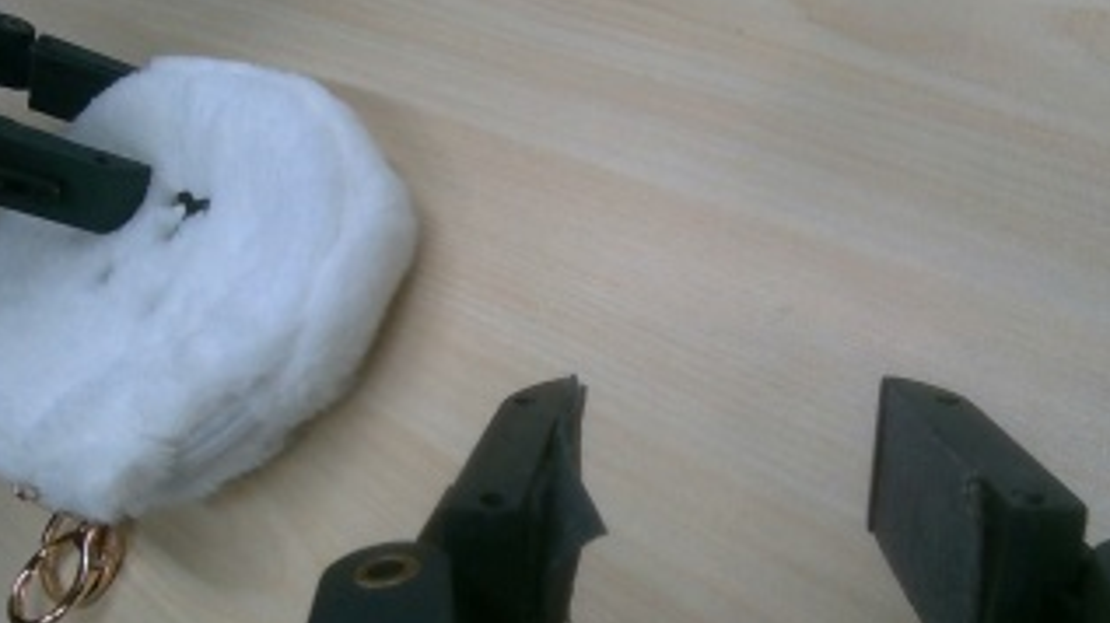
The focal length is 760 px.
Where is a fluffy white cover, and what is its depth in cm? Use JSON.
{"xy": [134, 355], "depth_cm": 20.6}
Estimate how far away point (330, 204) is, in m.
0.199
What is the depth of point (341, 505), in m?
0.198
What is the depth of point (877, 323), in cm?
15.7
